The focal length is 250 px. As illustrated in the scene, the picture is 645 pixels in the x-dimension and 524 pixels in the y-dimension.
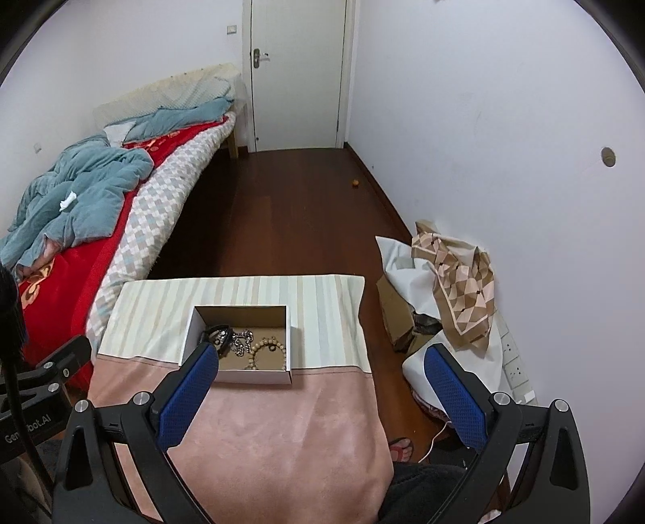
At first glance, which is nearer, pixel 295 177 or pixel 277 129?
pixel 295 177

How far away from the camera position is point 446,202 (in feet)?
3.003

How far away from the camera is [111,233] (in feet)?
1.848

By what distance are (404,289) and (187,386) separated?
2.751 feet

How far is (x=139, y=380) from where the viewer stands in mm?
361

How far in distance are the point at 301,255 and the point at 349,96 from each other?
1706 mm

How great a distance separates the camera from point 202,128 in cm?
130.2

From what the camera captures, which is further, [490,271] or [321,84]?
[321,84]

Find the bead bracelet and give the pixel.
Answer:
[268, 350]

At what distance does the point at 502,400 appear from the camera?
63mm

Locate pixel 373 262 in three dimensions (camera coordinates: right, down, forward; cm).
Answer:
(27.0, -5.9, 124.3)

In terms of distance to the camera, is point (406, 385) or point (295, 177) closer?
point (406, 385)

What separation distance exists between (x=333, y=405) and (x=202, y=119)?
190.3 centimetres

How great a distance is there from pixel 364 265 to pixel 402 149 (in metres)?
0.691

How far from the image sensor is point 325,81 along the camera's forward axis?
173.9cm

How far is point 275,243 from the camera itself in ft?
4.267

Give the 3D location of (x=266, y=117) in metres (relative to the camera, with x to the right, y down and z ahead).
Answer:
(-0.503, -1.448, 1.937)

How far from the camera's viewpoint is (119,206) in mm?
626
